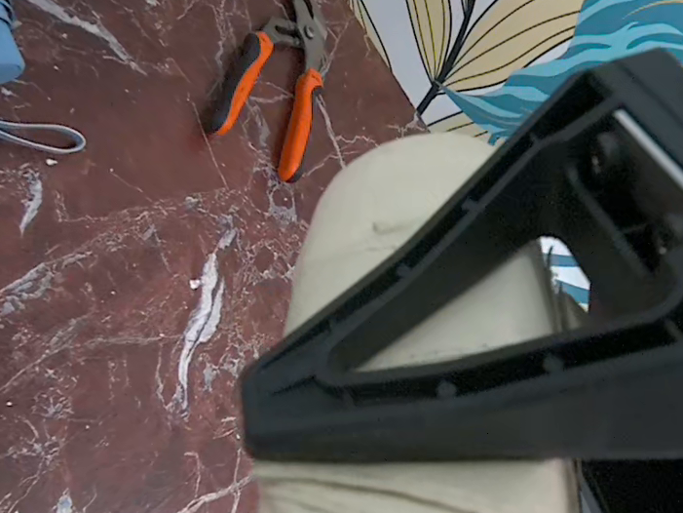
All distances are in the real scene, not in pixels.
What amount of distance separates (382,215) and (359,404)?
0.146 ft

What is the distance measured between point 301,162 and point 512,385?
45.7cm

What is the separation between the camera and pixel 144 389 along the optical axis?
388 mm

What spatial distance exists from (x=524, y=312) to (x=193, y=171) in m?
0.387

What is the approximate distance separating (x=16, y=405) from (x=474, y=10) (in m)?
0.536

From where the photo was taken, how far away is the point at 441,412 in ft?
0.286

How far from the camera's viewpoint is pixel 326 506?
0.302ft

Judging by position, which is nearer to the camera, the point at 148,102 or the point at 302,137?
the point at 148,102

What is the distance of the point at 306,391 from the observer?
0.101 meters

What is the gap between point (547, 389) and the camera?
0.268 ft

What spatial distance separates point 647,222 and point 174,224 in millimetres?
378

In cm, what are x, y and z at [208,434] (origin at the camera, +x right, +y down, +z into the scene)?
(-7.9, 10.3, 40.4)

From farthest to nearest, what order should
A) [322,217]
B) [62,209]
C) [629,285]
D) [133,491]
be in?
[62,209] → [133,491] → [322,217] → [629,285]

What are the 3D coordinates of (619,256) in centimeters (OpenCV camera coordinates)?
(4.3, 0.0, 9.8)

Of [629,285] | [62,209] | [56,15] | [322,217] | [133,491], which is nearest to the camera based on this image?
[629,285]

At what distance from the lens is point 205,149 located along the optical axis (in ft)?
1.598

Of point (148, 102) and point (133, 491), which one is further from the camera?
point (148, 102)

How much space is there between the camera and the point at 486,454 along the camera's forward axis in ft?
0.288

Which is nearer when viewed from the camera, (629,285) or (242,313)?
(629,285)

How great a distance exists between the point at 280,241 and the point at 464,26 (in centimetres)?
32.5

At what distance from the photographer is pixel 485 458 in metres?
0.089

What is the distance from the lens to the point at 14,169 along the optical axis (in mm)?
388

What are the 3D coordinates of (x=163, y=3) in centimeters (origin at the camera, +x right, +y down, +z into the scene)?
(-12.2, -16.4, 50.8)
